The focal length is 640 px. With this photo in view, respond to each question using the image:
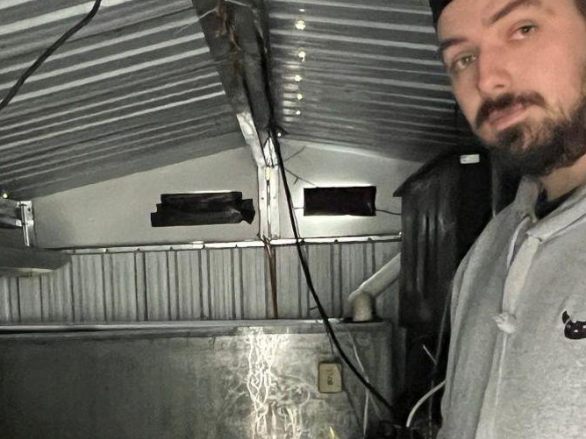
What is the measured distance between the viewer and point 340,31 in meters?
1.94

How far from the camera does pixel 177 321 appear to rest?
3538 millimetres

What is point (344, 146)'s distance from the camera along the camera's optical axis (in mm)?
3673

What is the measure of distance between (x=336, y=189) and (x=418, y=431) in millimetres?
1759

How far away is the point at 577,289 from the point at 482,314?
23 centimetres

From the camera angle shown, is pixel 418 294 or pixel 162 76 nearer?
pixel 162 76

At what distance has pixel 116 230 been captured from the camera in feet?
12.2

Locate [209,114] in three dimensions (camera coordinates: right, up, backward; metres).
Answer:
(-0.38, 0.46, -2.88)

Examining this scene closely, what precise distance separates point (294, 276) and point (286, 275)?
0.15 feet

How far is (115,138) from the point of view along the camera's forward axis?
9.39 ft

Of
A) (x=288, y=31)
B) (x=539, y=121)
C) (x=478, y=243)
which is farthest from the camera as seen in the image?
(x=288, y=31)

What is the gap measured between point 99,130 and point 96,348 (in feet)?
3.16

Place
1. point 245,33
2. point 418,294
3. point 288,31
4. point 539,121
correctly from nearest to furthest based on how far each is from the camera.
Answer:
point 539,121 < point 245,33 < point 288,31 < point 418,294

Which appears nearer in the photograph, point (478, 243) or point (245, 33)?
point (478, 243)

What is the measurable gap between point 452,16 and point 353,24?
83cm

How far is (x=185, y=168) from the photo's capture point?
3741 millimetres

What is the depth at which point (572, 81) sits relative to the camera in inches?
39.5

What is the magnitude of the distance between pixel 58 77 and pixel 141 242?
1878mm

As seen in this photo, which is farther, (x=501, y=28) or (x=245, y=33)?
(x=245, y=33)

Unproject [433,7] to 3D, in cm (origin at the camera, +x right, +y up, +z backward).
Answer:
(23, 36, -115)

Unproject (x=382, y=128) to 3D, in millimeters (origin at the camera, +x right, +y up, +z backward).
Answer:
(403, 412, -3064)

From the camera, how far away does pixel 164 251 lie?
12.1 feet

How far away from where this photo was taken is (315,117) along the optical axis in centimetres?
311
